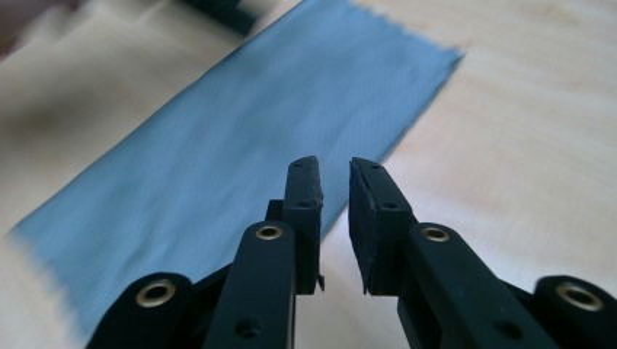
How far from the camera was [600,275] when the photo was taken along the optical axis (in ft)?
0.414

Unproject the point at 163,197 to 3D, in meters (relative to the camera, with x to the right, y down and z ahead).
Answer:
(-0.072, 0.011, 0.157)

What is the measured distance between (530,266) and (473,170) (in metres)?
0.049

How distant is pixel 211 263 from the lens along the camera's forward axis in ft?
0.448

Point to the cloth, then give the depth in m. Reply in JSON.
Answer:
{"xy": [240, 137], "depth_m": 0.173}

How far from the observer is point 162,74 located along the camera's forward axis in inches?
8.25

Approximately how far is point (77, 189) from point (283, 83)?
0.127 meters

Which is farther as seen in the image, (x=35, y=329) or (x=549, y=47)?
(x=549, y=47)

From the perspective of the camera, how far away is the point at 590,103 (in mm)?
173

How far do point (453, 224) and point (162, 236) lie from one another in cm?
13.3

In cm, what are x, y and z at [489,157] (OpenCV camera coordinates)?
(9.2, -0.8, 15.9)

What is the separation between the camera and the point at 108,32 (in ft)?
0.788

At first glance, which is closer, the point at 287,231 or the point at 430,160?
the point at 287,231

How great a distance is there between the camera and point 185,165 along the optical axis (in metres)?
0.166

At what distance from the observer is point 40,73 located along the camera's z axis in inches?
8.60

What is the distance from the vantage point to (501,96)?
18.0 cm

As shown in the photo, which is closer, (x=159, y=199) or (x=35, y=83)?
(x=159, y=199)

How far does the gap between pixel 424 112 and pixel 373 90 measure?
33 mm
